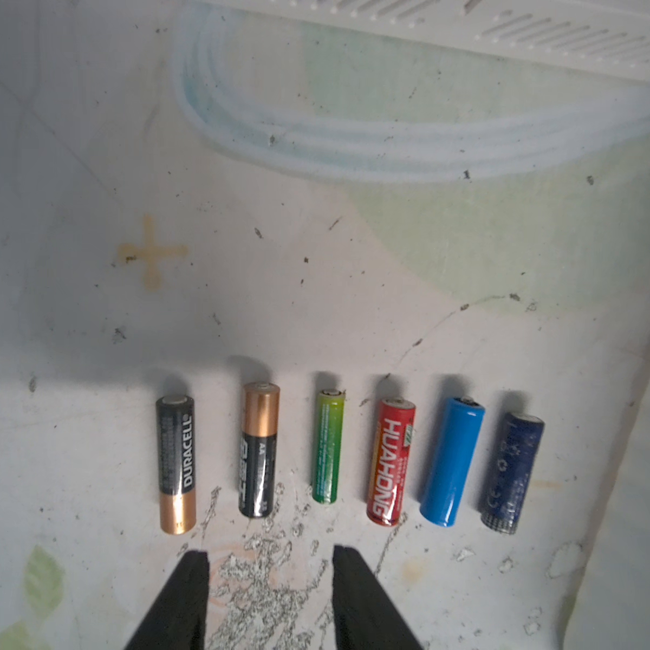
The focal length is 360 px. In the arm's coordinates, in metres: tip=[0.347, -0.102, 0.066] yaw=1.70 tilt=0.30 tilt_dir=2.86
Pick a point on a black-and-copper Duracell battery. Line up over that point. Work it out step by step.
Black-and-copper Duracell battery: pixel (261, 394)
Spot straight below the gripper: (257, 465)
Gap right in the picture ≈ 0.001 m
Gap up in the picture ≈ 0.025 m
Picture right, in the arm's axes = (cos(yaw), sin(yaw)) = (cos(1.70), sin(1.70)) = (-0.129, 0.992)
Picture up, in the arm's axes = (-sin(yaw), cos(yaw)) = (-0.992, -0.129)
Move = gap right * picture right + gap up * picture up = 0.001 * (-0.129, 0.992) + 0.025 * (-0.992, -0.129) = (-0.025, -0.002) m
Target = tip + move = (0.347, -0.102) + (-0.025, -0.002) = (0.322, -0.104) m
Distance to move = sqrt((-0.025)^2 + (-0.002)^2) = 0.025 m
Lined up before the move (within 0.02 m)? 0.025 >= 0.02, so no
